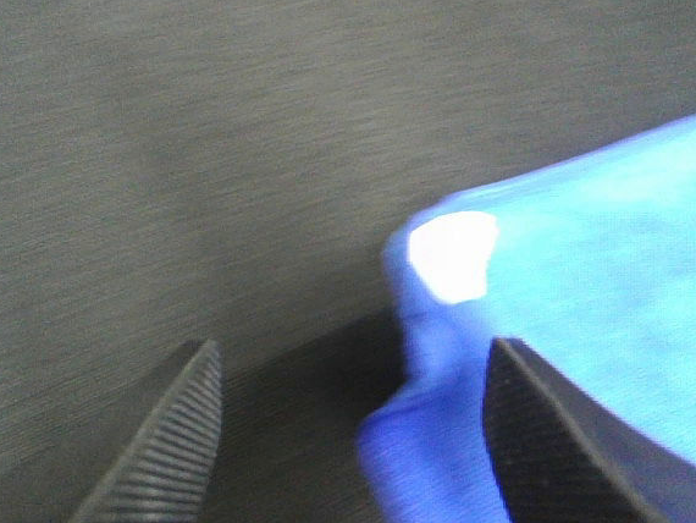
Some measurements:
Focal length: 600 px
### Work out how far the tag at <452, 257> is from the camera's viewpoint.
21.4cm

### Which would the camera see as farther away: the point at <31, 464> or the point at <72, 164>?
the point at <72, 164>

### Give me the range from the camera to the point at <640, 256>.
22.1cm

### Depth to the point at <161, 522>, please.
9.0cm

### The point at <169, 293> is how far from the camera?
20.2cm

